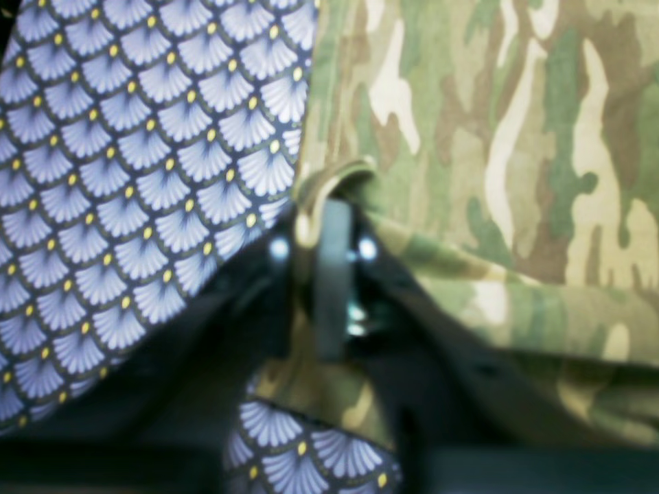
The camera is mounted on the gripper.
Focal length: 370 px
**Question:** What's the distance from my viewpoint to pixel (256, 154)?
**Answer:** About 7.5 inches.

**Question:** Estimate the distance that separates pixel (522, 209) and pixel (18, 322).
**Answer:** About 10.9 inches.

**Question:** Tell me how far it is between pixel (256, 154) and pixel (622, 276).
**Answer:** About 6.9 inches.

**Question:** How far does pixel (622, 276) lie from the point of view of this shot?
**Answer:** About 6.4 inches.

**Question:** In the actual world, pixel (183, 117) is how far from pixel (600, 151)?
**Answer:** About 8.0 inches.

**Question:** How far from the camera would you say pixel (600, 151) is?
**Answer:** About 6.6 inches.

**Question:** Please report the distance between the lens and pixel (18, 322).
**Answer:** About 8.1 inches.

